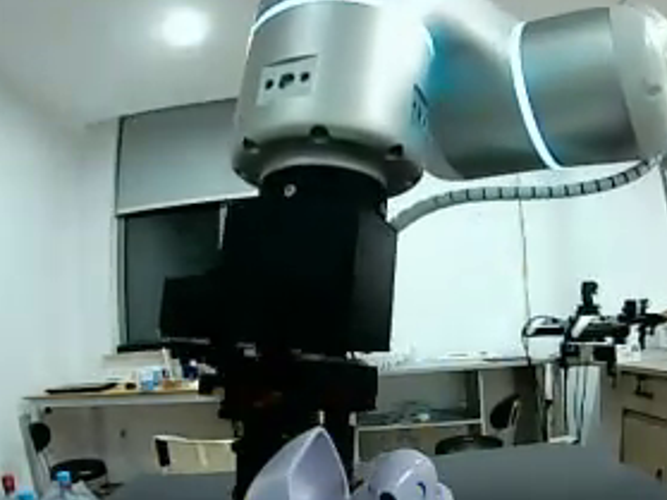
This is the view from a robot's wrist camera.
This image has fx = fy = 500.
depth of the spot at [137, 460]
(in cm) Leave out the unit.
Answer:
267
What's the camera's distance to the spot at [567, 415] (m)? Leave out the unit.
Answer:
2.26
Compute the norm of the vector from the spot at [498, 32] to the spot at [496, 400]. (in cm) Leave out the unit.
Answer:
253
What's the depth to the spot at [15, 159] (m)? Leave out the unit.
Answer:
2.39
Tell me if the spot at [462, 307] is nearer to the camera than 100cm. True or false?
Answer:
False.
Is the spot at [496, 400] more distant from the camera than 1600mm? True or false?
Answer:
True.
